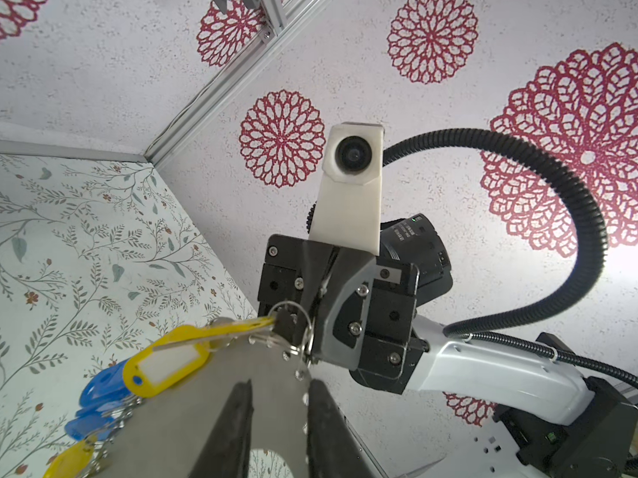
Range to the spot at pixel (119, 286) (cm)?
37.9 centimeters
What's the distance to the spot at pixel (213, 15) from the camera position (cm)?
47.2 centimeters
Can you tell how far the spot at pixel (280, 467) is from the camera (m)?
0.092 meters
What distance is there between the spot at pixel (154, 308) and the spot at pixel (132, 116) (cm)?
37.5 centimeters
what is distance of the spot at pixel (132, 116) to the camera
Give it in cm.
53.3 centimeters
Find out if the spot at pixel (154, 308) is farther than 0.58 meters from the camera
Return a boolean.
false
